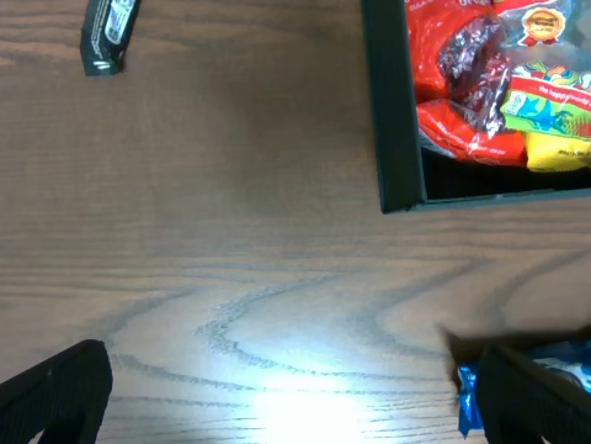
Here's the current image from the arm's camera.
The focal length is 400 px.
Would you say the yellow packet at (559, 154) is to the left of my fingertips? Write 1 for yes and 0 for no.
0
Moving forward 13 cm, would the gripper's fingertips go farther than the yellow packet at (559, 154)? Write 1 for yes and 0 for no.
0
